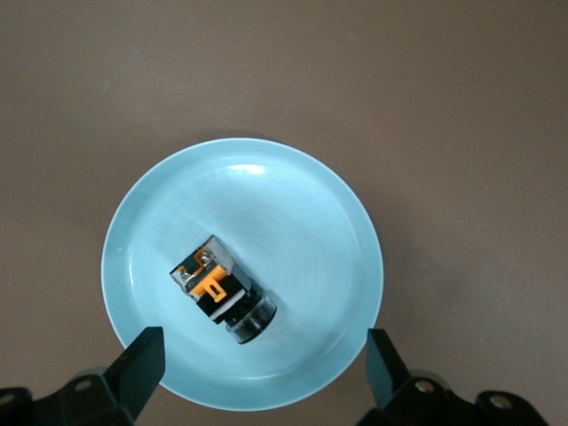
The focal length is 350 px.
Input: Find the depth of point 264,280. Measure in m. Number only.
Output: 0.242
Input: how far away is point 414,107 from the camera in this shot
Measure in m. Number only.
Output: 0.232
Input: How far away from the viewer does point 152,108 sit in m? Number only.
Output: 0.231
Input: Say whether point 462,224 is located less than 0.1 metres from the camera that shot this.
Output: no
Input: Checking: how far is point 487,243 from my camera right now in m? Number only.
Output: 0.243
Input: Distance, point 414,107 to point 462,224 in m? Number only.
Output: 0.089
